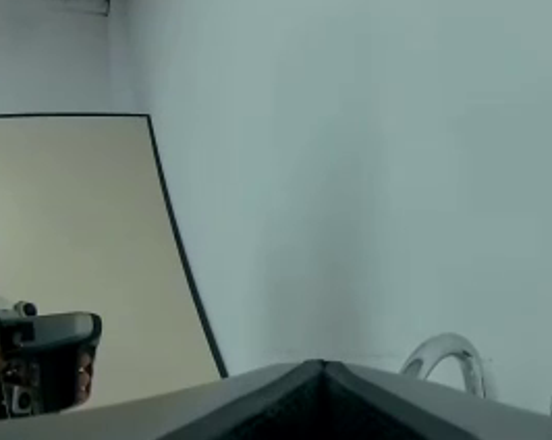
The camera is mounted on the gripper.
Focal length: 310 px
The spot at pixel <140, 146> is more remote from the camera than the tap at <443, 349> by 0.87 m.
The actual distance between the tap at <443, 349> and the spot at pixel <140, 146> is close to 1.16 m.
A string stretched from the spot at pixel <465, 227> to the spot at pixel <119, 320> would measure 0.90 m.
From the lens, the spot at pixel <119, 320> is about 0.86 m away.
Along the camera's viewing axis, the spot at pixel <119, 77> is 1.44 m out.
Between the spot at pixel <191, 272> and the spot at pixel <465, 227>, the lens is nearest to the spot at pixel <465, 227>.
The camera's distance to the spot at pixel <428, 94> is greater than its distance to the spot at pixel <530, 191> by 0.08 m.
